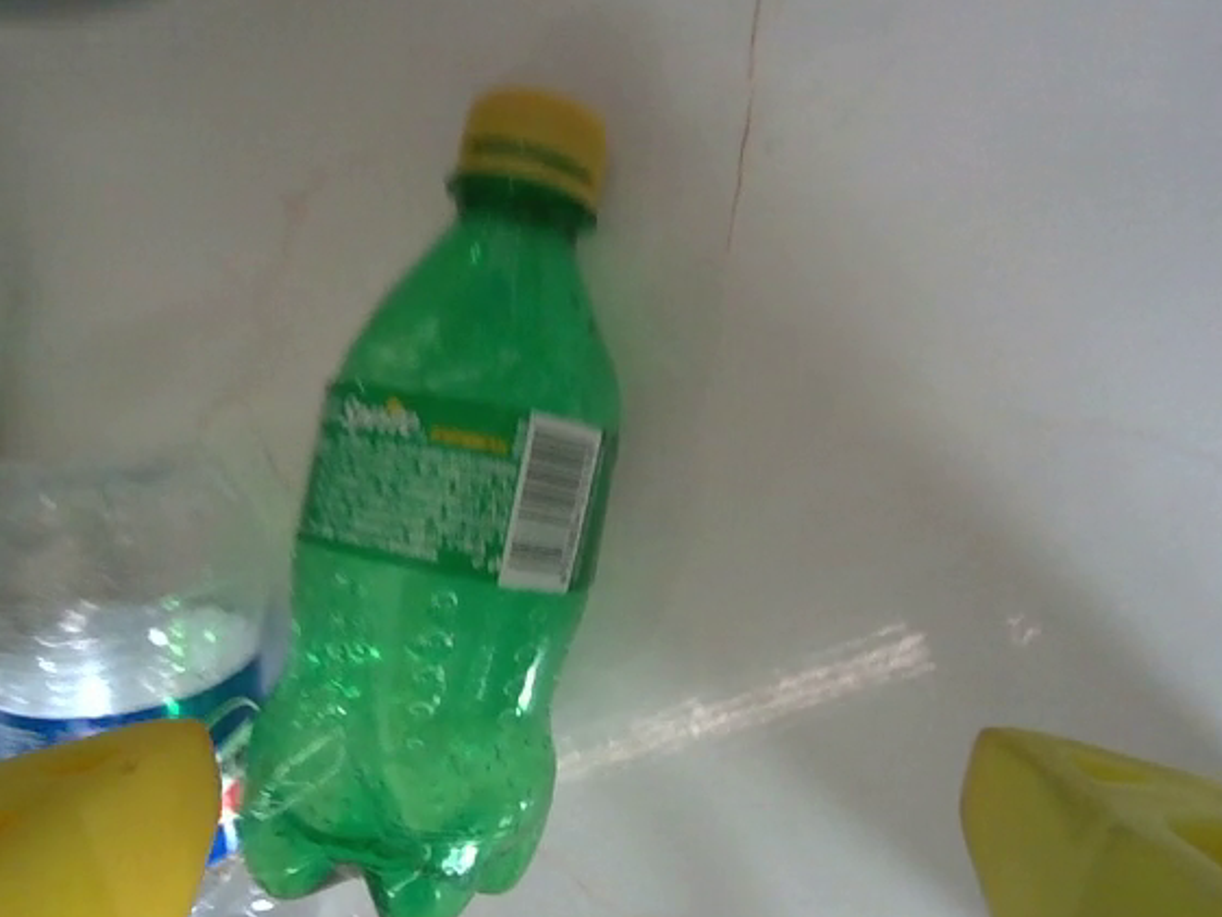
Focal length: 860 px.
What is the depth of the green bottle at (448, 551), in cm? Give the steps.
Real size ≈ 15.8 cm
Opposite edges: (373, 898), (548, 94)
Apparent size = sqrt((548 - 373)^2 + (898 - 94)^2) = 823 px
Distance from the camera = focal length * real size / apparent size = 860 * 15.8 / 823 = 16.5 cm
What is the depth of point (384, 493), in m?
0.151
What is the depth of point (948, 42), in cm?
18.1
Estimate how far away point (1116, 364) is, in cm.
18.6
